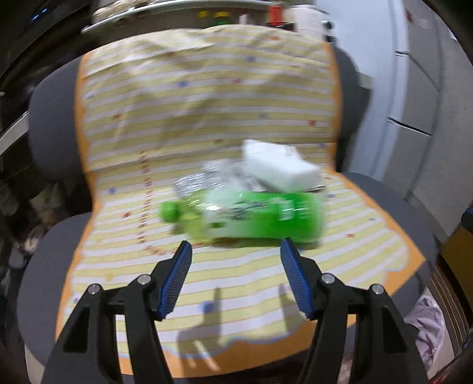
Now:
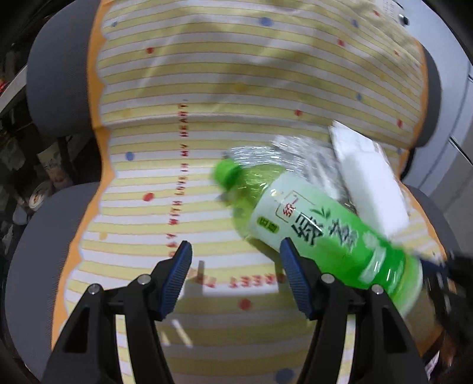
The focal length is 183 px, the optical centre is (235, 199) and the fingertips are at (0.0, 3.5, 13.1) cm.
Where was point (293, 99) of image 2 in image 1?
[211, 133]
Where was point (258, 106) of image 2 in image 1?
[189, 143]
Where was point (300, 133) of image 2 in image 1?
[221, 155]
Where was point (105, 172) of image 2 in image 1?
[96, 204]
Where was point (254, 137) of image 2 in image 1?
[190, 165]
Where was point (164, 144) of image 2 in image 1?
[133, 179]
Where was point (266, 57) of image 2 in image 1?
[187, 110]
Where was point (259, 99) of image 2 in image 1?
[188, 139]
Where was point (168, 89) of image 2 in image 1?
[131, 142]
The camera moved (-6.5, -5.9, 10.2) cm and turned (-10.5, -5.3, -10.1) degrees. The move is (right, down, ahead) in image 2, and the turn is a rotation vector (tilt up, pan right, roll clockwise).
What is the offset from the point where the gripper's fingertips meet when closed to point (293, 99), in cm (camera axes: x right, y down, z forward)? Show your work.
Match in image 1: (211, 133)
Lens distortion: too large to triangulate
Depth ~ 20.3 cm
Right of the camera ~ 7.4 cm
Down from the camera ~ -13.0 cm
From the fingertips = (right, down, depth) - fingertips = (7.4, -13.0, 20.3) - (0.0, 3.5, 13.1) = (7.4, -16.5, 7.2) cm
Would the fingertips close on that exact spot? no
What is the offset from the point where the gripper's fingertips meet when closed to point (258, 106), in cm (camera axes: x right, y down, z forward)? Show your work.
Match in image 1: (189, 143)
Lens distortion: too large to triangulate
Depth ~ 21.2 cm
Right of the camera ~ 2.9 cm
Down from the camera ~ -12.0 cm
From the fingertips = (right, down, depth) - fingertips = (2.9, -12.0, 21.2) - (0.0, 3.5, 13.1) = (2.9, -15.5, 8.1) cm
Would the fingertips close on that exact spot? no
